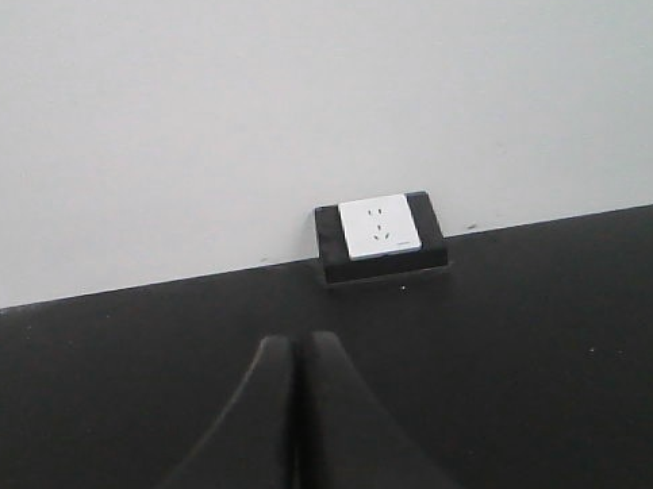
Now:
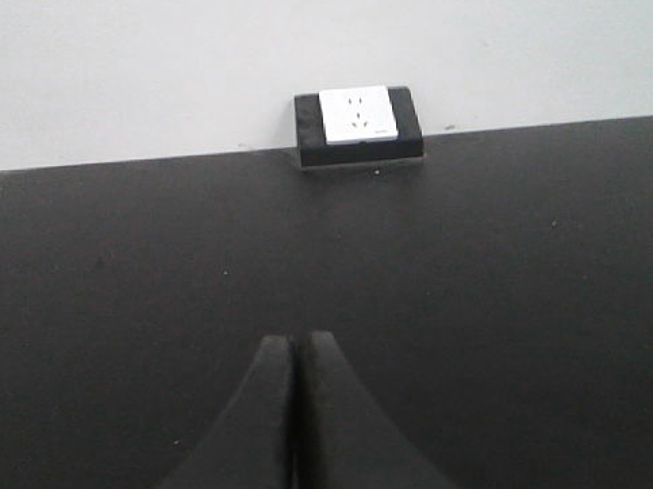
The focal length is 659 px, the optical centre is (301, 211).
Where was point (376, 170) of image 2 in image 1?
[402, 286]
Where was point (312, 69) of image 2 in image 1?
[331, 184]
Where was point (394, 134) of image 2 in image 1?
[416, 245]
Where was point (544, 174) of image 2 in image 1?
[574, 283]
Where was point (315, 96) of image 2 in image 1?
[335, 209]
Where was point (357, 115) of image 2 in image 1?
[378, 227]
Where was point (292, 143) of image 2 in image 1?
[315, 254]
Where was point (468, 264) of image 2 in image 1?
[507, 405]
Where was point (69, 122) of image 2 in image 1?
[94, 251]
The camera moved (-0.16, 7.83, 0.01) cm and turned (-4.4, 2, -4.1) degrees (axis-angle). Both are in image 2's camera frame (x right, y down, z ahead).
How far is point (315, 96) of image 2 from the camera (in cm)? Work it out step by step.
In image 1: (335, 209)
Lens distortion: small
Without the rotation = (335, 209) rotated by (4.4, -2, 4.1) degrees = (314, 160)
Shift in y = 160 - 96 = 64 px
Pixels from centre = 160 - 211 = -51 px
Depth = (focal length × move down - pixels from centre × move ahead) / shift = (659 × 7.83 - (-51) × 0.01) / 64 = (5159.97 - (-0.51)) / 64 = 5160.48 / 64 = 80.6 cm
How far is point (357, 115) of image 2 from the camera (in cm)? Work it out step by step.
In image 1: (378, 227)
Lens distortion: small
Without the rotation = (378, 227) rotated by (4.4, -2, 4.1) degrees = (355, 181)
Shift in y = 181 - 115 = 66 px
Pixels from centre = 181 - 211 = -30 px
Depth = (focal length × move down - pixels from centre × move ahead) / shift = (659 × 7.83 - (-30) × 0.01) / 66 = (5159.97 - (-0.3)) / 66 = 5160.27 / 66 = 78.2 cm
